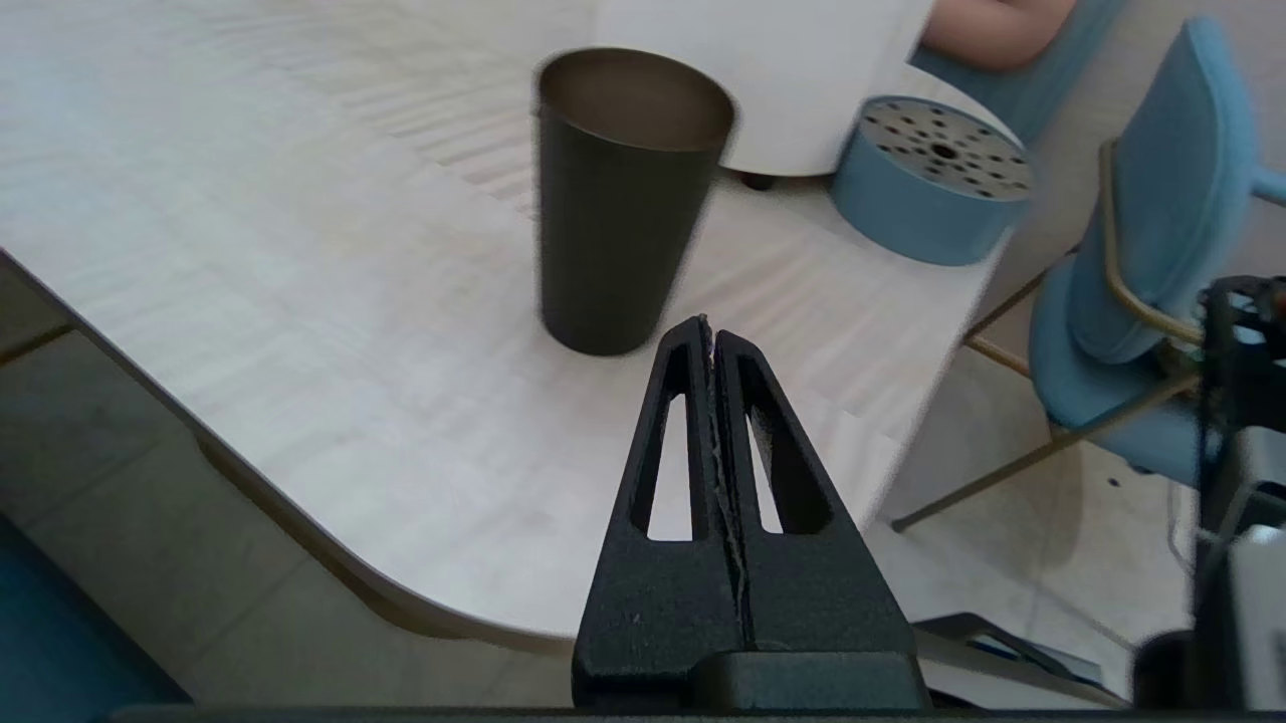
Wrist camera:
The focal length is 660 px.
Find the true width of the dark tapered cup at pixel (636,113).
approximately 6.7 cm
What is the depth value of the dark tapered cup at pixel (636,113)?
approximately 28.3 cm
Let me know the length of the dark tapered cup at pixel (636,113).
approximately 13.0 cm
